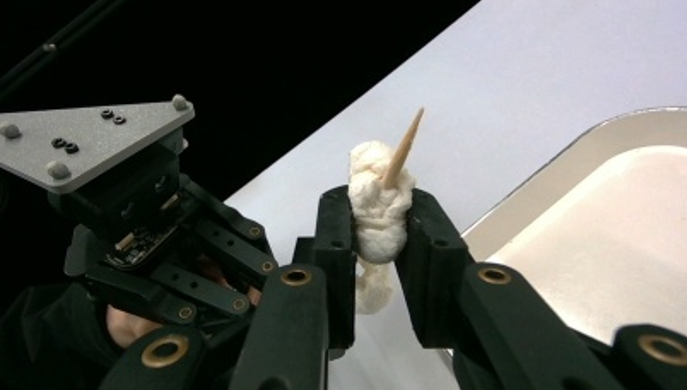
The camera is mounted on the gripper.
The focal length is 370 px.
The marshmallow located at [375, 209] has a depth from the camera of 97mm.
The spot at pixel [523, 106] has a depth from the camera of 266mm.
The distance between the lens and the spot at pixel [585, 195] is 180mm.
